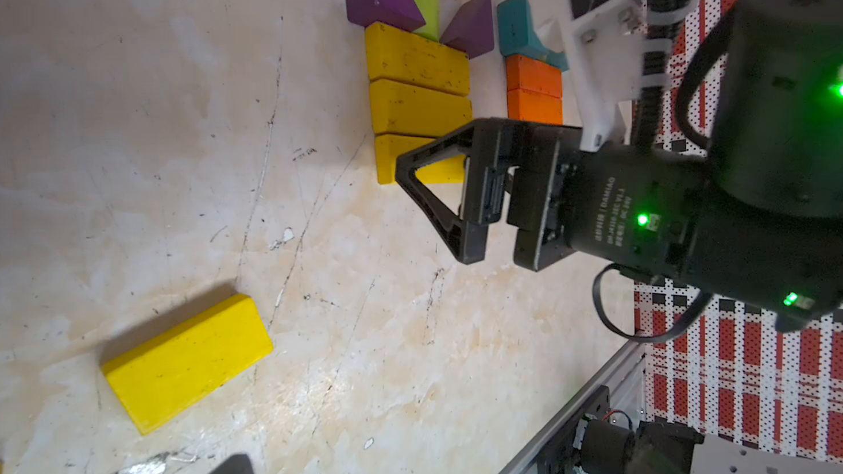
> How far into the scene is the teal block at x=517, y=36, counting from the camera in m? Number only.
0.343
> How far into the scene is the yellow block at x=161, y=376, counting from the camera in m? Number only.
0.163
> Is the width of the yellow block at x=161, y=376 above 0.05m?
nope
